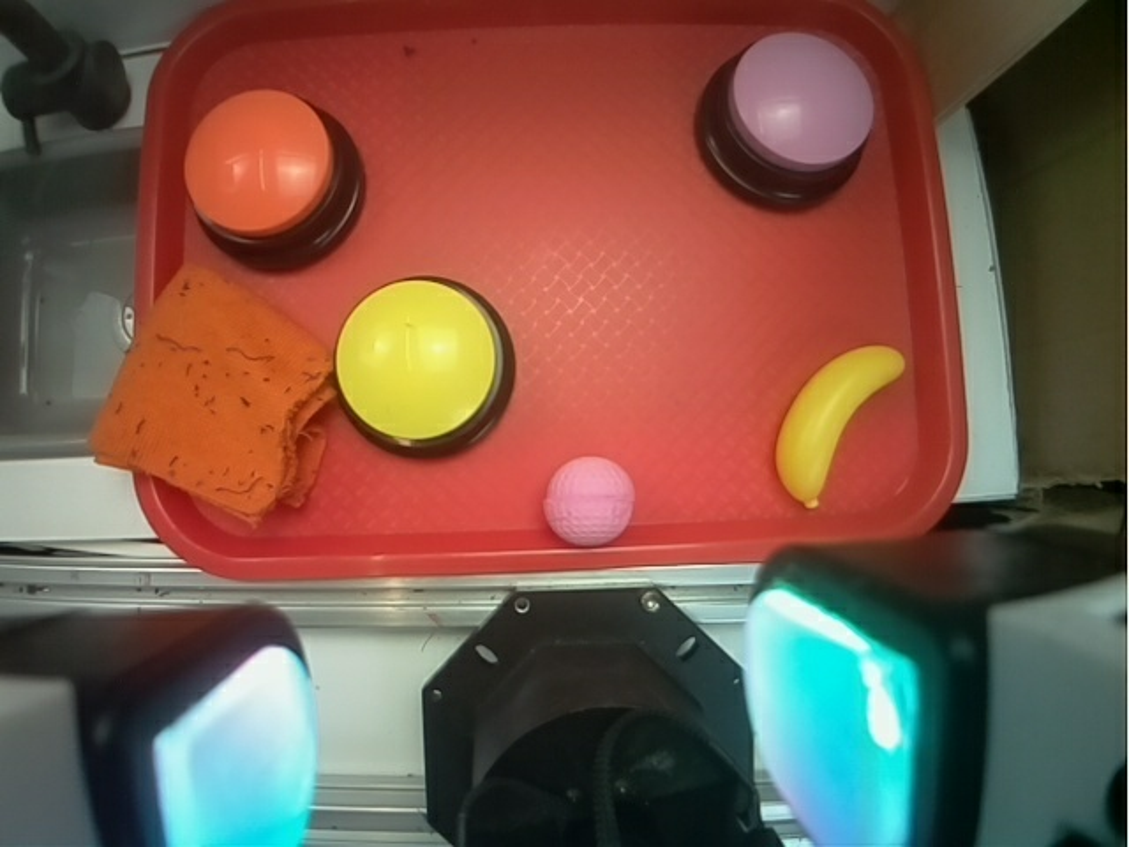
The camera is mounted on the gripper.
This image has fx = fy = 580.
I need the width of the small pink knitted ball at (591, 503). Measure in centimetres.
4.0 cm

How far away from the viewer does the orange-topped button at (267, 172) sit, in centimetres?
25.3 cm

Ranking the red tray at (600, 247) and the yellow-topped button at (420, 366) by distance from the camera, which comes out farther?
the red tray

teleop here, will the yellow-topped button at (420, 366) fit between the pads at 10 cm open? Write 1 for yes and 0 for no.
1

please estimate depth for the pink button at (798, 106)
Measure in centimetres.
26.2 cm

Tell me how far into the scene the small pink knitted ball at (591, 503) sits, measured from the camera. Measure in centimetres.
25.5 cm

